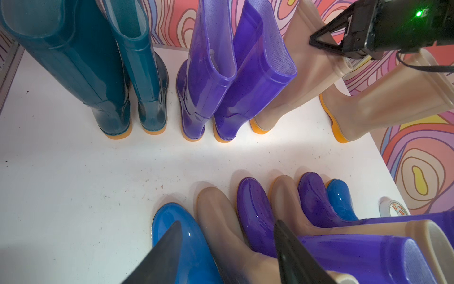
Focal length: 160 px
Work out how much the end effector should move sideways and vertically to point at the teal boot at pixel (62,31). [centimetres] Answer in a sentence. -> The alignment correction needed for the teal boot at pixel (62,31) in the gripper's frame is 14.6 centimeters to the left and 10.5 centimeters up.
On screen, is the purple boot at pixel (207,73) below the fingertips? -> No.
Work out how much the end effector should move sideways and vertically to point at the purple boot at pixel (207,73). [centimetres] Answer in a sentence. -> The alignment correction needed for the purple boot at pixel (207,73) in the gripper's frame is 2.4 centimeters to the left and 6.8 centimeters up.
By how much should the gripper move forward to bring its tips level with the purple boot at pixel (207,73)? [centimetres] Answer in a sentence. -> Along where the gripper points, the separation between its tips and the purple boot at pixel (207,73) is 14.2 centimeters.
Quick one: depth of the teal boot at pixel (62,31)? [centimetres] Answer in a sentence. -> The distance from the camera to the teal boot at pixel (62,31) is 14.0 centimeters.
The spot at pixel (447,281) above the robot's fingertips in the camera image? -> No.
